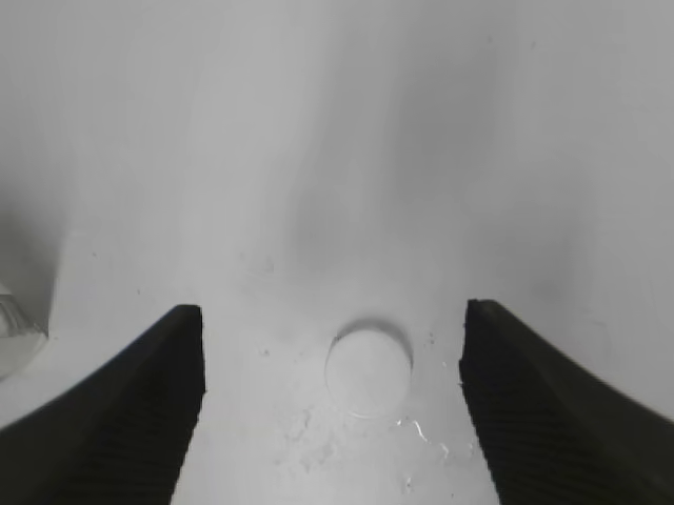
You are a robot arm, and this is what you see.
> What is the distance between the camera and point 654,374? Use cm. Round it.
approximately 23 centimeters
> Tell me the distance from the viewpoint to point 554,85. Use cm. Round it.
approximately 23 centimeters
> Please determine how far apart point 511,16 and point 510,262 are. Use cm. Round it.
approximately 11 centimeters
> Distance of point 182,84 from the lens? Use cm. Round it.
approximately 24 centimeters
